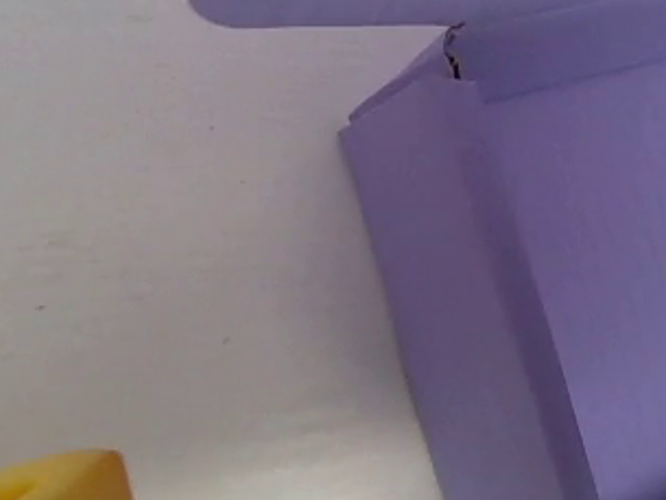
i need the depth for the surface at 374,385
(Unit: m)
0.146 meters
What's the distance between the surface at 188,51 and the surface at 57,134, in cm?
2.3 centimeters
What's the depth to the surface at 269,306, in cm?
14.1 centimeters
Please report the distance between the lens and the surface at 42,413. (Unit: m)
0.131 meters
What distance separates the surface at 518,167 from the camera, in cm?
15.5 centimeters
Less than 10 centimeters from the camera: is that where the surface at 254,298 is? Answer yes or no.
no
